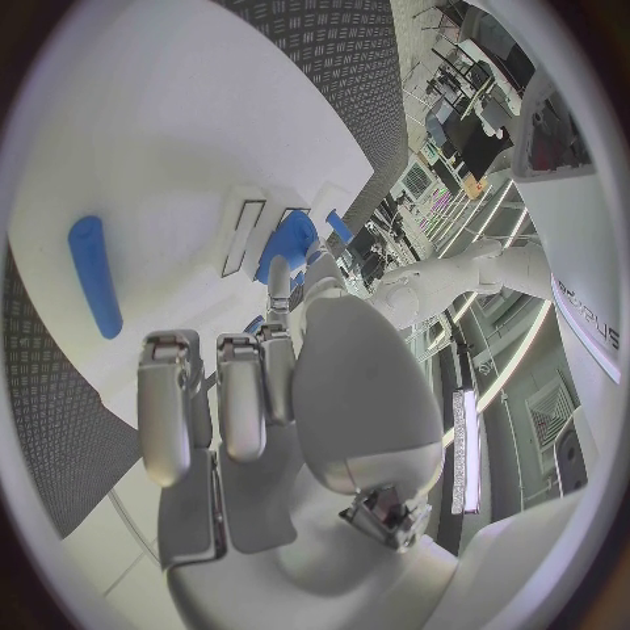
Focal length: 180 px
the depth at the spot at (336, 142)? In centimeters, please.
12.9 cm
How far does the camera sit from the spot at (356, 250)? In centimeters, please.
174.7 cm
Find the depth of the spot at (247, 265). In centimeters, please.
14.0 cm
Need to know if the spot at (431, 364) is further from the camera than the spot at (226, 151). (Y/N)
Y
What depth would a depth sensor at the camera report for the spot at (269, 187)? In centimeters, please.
11.3 cm
